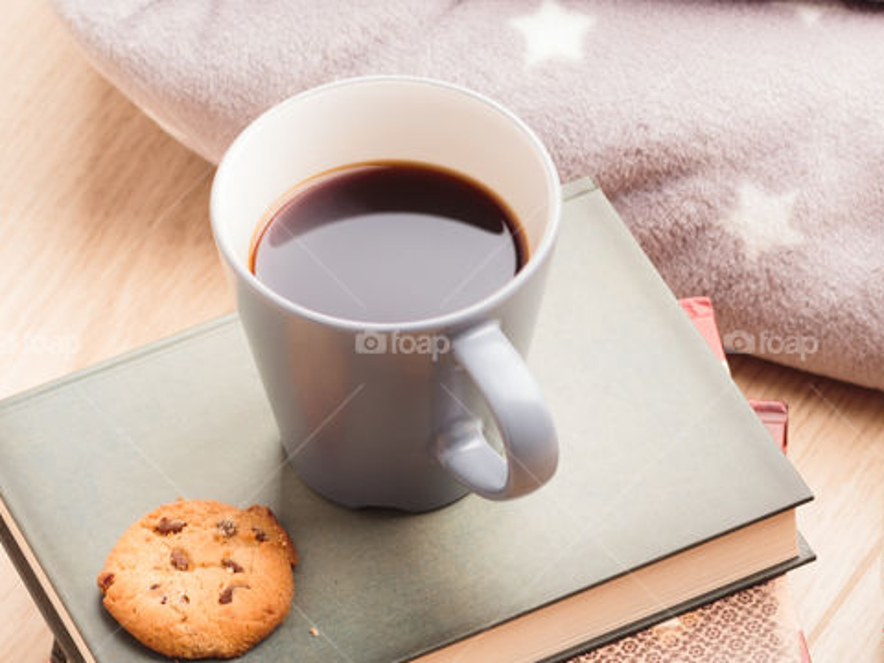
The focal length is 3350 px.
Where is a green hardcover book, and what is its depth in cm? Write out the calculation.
Pixel: (372, 569)
Opposite edges: (34, 590), (783, 455)
Apparent span = √((783 - 34)² + (590 - 455)²) = 761 px
Actual span ≈ 18.6 cm
Distance = focal length · actual span / apparent span = 3350 · 18.6 / 761 = 81.9 cm
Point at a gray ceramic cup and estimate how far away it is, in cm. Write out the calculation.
Pixel: (396, 371)
Opposite edges: (354, 83), (433, 503)
Apparent span = √((433 - 354)² + (503 - 83)²) = 427 px
Actual span ≈ 10.1 cm
Distance = focal length · actual span / apparent span = 3350 · 10.1 / 427 = 79.2 cm
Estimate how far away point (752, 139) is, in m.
0.95
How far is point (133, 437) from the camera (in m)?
0.83
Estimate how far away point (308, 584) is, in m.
0.81
